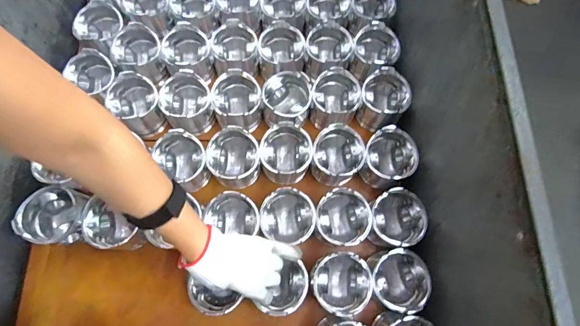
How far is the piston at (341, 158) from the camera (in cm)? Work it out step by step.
Opposite edges: (336, 123), (336, 186)
Actual size ≈ 11.2 cm
Size in pixels = 186 − 123 = 63 px
Focal length ≈ 340 px
Distance = focal length × actual size ÷ size in pixels = 340 × 11.2 ÷ 63 = 60.4 cm
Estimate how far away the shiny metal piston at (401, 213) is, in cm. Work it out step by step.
Opposite edges: (372, 217), (427, 217)
Actual size ≈ 9.5 cm
Size in pixels = 427 − 372 = 55 px
Distance = focal length × actual size ÷ size in pixels = 340 × 9.5 ÷ 55 = 58.7 cm
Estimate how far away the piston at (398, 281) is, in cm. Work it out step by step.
Opposite edges: (402, 248), (402, 313)
Actual size ≈ 10.6 cm
Size in pixels = 313 − 248 = 65 px
Distance = focal length × actual size ÷ size in pixels = 340 × 10.6 ÷ 65 = 55.4 cm
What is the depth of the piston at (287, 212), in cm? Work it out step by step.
Opposite edges: (289, 186), (289, 244)
Actual size ≈ 9.8 cm
Size in pixels = 244 − 186 = 58 px
Distance = focal length × actual size ÷ size in pixels = 340 × 9.8 ÷ 58 = 57.4 cm
